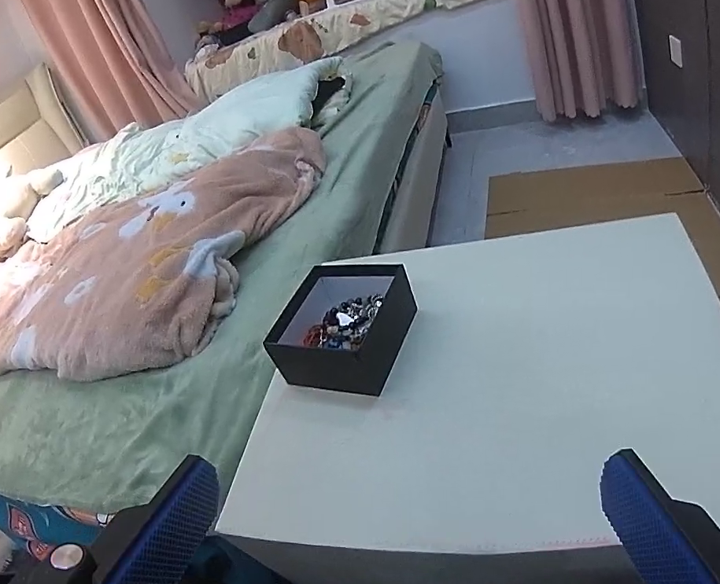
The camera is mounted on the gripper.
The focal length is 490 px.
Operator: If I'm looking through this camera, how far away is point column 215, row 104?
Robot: 127.5 centimeters
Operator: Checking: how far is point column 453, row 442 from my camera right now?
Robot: 36.5 centimeters
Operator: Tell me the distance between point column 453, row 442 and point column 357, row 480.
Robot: 8.3 centimeters
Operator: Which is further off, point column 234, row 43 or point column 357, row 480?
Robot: point column 234, row 43
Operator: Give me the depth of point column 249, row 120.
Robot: 108.3 centimeters
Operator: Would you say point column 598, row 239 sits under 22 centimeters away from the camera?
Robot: no
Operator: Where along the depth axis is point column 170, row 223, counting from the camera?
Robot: 74.5 centimeters
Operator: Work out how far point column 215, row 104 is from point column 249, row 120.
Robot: 27.9 centimeters
